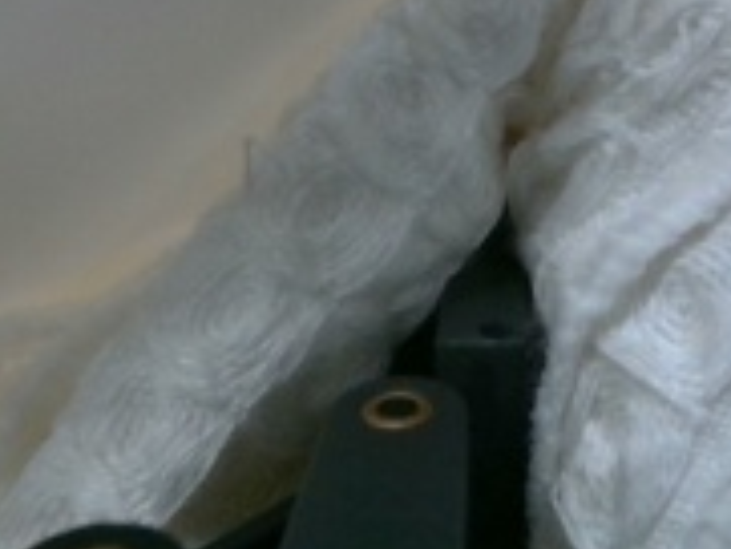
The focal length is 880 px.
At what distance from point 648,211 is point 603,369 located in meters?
0.014

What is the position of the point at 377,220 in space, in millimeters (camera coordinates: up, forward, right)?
(5, 81, 1)

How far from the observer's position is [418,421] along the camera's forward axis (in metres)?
0.072

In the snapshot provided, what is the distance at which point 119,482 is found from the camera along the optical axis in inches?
3.23

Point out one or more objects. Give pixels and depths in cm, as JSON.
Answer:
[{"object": "small white knitted cloth", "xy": [680, 268], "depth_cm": 7.0}]

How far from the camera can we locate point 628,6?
0.249 feet

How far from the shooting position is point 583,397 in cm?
7.2

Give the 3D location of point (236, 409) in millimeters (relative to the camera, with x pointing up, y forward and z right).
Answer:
(-12, 82, -11)

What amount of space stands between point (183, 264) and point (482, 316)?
29 millimetres

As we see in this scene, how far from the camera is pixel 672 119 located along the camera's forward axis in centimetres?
7.2

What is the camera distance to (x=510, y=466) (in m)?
0.079

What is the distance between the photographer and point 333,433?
0.072 m

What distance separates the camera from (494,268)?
0.086 metres
